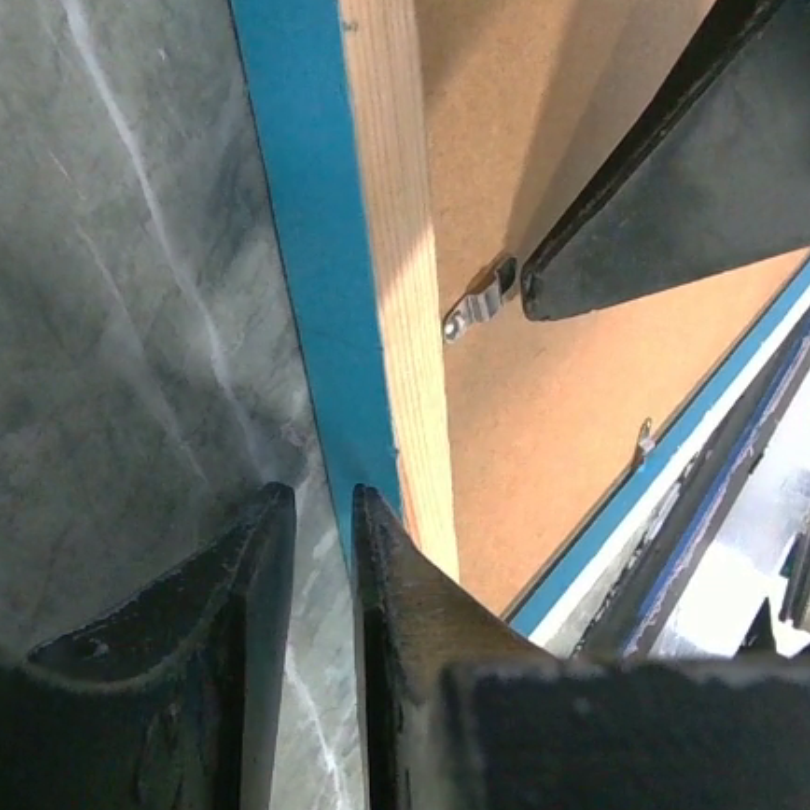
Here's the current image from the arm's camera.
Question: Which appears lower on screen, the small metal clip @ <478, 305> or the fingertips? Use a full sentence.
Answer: The fingertips are lower in the picture.

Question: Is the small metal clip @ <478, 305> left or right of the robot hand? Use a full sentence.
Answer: Relative to the gripper, the small metal clip @ <478, 305> is on the right.

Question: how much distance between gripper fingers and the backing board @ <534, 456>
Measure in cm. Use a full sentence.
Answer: Right now, the backing board @ <534, 456> is 8.4 centimeters from the gripper tips.

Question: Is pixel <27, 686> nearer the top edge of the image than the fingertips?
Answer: No.

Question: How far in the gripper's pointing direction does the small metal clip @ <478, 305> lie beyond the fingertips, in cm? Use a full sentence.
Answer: Projected onto the approach axis, the distance from the fingertips to the small metal clip @ <478, 305> comes to 3.5 centimeters.

